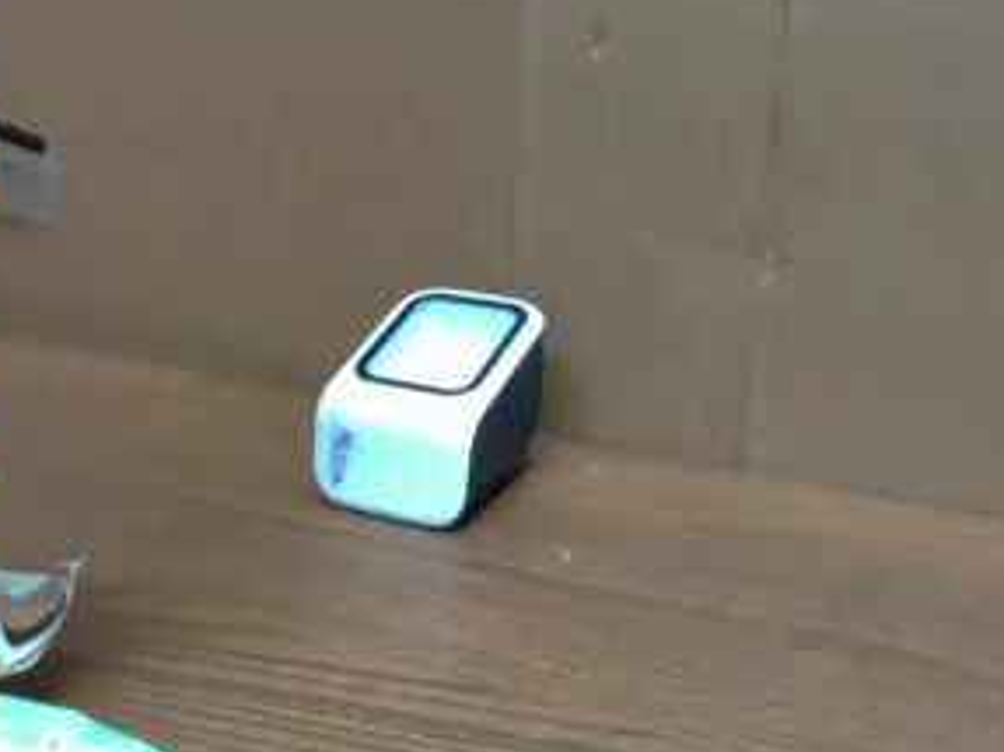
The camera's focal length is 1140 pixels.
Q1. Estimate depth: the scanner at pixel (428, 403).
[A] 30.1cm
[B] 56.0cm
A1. [B] 56.0cm

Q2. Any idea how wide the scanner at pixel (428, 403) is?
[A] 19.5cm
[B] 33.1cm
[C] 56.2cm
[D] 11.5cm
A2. [D] 11.5cm

